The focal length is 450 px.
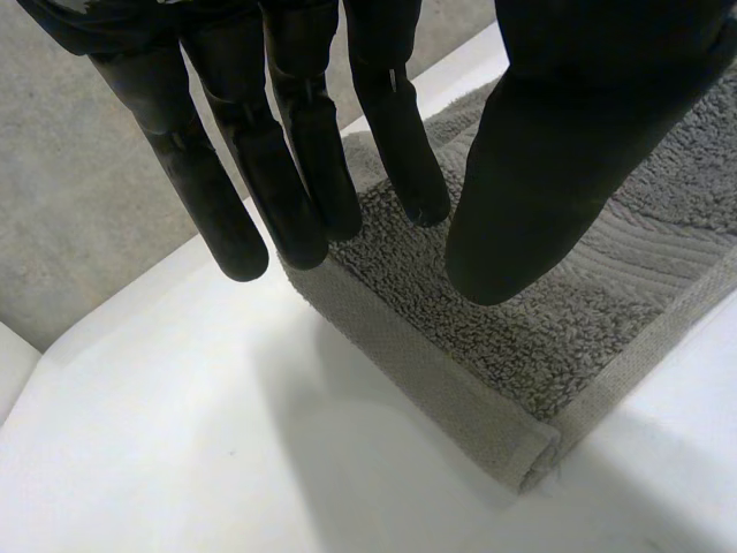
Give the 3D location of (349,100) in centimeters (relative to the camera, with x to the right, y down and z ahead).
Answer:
(-2.7, -24.3, 60.9)

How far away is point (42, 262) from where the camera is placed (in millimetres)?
530

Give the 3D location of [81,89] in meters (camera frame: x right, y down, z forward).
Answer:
(-0.319, -0.211, 0.495)

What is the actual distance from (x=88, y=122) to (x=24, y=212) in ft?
0.411

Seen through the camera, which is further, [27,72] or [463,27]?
[463,27]

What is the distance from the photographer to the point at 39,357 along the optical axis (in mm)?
530

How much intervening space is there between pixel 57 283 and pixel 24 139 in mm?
167

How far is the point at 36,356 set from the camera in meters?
0.528

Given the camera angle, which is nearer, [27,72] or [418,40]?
[27,72]

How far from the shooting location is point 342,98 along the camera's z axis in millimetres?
606

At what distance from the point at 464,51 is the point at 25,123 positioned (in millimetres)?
532

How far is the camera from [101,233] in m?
0.545

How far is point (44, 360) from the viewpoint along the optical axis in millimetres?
501

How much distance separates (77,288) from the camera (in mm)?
552

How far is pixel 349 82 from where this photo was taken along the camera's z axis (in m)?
0.602

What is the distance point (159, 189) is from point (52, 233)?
5.11 inches

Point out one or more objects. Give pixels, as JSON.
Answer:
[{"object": "towel", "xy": [542, 335]}]
